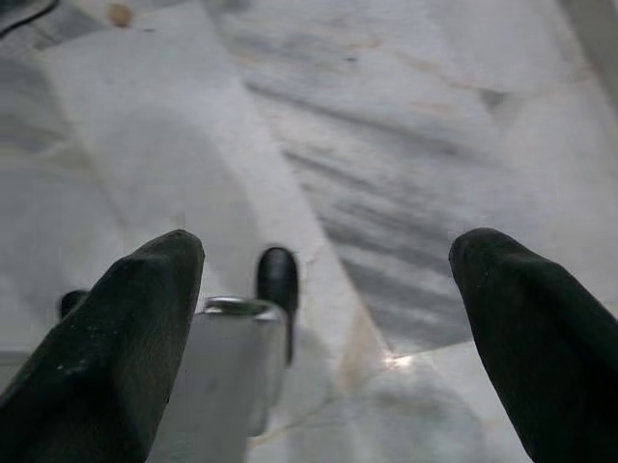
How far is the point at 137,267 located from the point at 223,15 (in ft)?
2.21

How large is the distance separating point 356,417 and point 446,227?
33.0 cm

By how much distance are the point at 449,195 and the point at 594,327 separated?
1.937 feet

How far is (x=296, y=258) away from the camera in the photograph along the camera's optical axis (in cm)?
62.2

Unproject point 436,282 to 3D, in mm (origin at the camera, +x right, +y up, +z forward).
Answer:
(199, -84, 614)

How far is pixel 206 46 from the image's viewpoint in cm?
63.5

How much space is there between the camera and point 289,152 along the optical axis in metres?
0.63

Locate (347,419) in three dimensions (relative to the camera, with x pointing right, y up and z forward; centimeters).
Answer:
(5.9, -29.9, 61.4)

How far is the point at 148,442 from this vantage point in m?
0.07

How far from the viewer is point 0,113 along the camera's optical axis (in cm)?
66.1

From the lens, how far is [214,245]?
0.63 meters

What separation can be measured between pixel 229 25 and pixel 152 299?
26.34 inches

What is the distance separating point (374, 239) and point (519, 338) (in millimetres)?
552

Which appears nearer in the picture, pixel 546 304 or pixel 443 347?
pixel 546 304

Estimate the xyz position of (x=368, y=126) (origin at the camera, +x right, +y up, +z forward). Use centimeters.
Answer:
(9.4, 16.3, 62.5)

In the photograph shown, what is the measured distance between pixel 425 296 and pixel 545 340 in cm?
57.4

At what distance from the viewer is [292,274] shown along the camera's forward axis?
60.6 centimetres

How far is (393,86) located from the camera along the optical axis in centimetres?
62.5

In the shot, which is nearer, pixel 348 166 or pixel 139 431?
pixel 139 431

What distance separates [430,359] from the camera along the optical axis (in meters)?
0.61

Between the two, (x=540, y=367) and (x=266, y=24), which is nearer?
(x=540, y=367)
